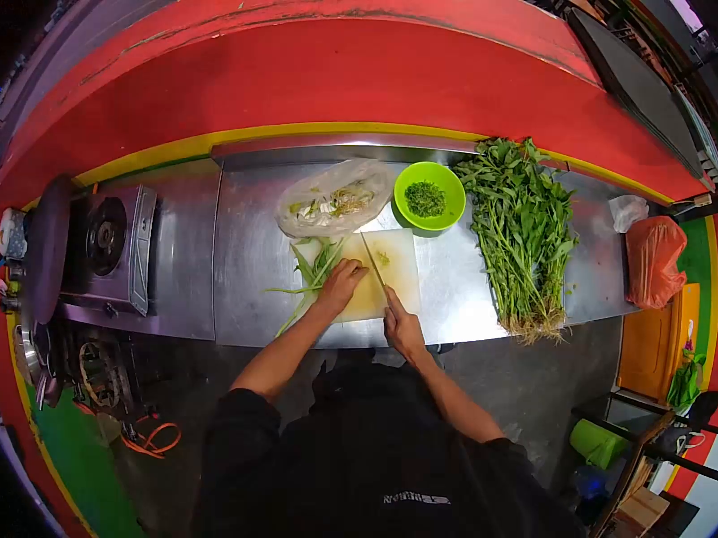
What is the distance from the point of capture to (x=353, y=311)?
2.105ft

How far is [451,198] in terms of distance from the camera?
63.6 cm

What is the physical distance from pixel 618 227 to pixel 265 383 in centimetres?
116.7

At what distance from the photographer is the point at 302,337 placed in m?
0.479

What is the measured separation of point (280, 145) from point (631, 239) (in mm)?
1224

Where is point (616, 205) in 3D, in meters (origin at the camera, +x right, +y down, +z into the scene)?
(0.932, -0.237, 0.652)

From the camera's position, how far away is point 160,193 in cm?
66.1

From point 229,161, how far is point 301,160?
0.700 feet

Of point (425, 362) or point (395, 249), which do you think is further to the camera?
point (395, 249)

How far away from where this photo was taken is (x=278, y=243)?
0.653m

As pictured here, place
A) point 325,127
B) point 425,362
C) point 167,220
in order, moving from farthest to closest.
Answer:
point 167,220
point 325,127
point 425,362

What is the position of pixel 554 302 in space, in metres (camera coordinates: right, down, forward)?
(0.515, 0.089, 0.593)

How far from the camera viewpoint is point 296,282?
0.640 meters

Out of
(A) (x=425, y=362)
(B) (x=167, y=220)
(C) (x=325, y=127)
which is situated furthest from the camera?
(B) (x=167, y=220)

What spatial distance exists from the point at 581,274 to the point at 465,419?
646 mm

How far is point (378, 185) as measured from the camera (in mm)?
635

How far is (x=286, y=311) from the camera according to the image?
634 mm

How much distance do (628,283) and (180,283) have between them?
1562mm

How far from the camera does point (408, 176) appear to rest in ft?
2.148

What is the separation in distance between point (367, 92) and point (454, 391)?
0.646 m

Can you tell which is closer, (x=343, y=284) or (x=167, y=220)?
(x=343, y=284)

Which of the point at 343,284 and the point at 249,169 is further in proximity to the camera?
the point at 249,169

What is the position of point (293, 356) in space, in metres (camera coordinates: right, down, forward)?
(-0.115, 0.150, 0.448)
